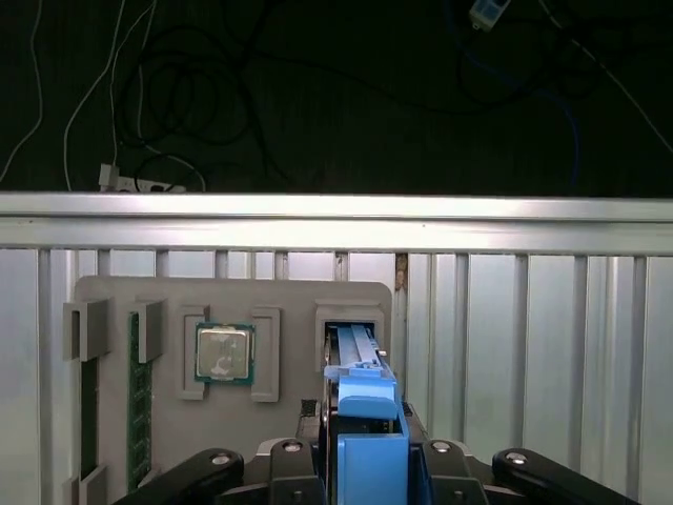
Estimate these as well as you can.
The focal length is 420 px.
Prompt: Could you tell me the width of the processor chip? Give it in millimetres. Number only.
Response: 35

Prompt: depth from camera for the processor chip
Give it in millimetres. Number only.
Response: 256

